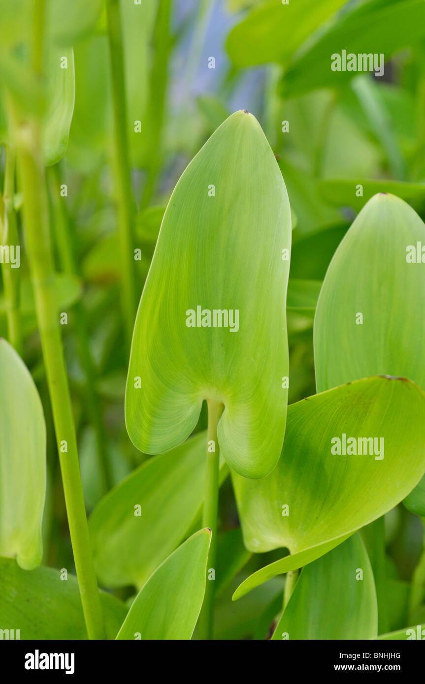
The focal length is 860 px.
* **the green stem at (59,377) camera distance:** 36.0 centimeters
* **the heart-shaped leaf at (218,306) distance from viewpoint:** 40.2 centimeters
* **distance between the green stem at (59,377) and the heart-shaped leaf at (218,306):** 8.5 centimeters
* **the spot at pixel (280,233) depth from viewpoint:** 38.3 centimeters
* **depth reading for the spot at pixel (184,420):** 42.7 centimeters
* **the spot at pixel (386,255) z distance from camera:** 41.6 centimeters
